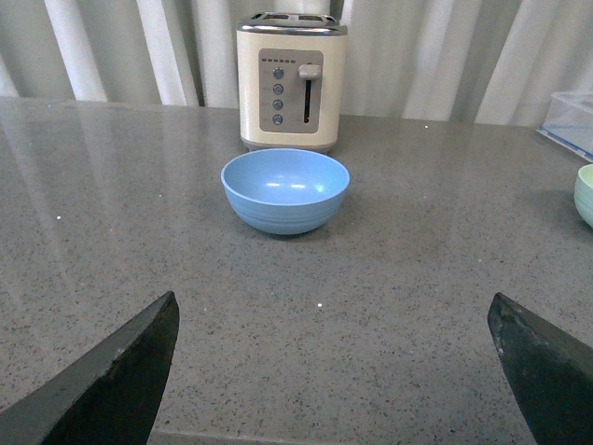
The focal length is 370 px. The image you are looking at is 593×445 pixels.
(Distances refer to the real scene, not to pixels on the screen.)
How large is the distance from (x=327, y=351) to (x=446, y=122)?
2.169 ft

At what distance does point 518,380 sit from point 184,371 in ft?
0.701

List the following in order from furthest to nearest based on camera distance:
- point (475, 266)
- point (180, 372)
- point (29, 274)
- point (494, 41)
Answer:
point (494, 41) > point (475, 266) > point (29, 274) > point (180, 372)

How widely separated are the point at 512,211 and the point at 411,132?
302 mm

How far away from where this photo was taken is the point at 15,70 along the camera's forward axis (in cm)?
77.4

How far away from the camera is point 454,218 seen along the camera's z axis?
44.4cm

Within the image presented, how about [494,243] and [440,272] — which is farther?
[494,243]

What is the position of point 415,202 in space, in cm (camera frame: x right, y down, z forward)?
(15.1, -2.5, 47.2)

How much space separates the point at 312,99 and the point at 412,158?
196mm

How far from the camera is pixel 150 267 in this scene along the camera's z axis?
34.1 centimetres

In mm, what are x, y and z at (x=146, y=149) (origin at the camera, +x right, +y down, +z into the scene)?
(-236, -115, 586)

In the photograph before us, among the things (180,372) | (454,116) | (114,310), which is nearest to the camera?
(180,372)

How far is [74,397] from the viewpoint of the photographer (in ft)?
0.205

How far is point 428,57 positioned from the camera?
0.707 m

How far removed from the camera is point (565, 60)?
28.02 inches

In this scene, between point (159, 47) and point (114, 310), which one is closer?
point (114, 310)

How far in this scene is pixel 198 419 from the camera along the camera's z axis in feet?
0.715

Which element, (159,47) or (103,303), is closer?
(103,303)

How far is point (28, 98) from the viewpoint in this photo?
797 millimetres

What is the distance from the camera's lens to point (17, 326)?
0.900 ft

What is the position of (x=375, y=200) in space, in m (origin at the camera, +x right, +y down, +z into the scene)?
(0.100, -0.028, 0.475)

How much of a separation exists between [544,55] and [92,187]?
82.1 cm

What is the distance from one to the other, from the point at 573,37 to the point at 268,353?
2.661 ft
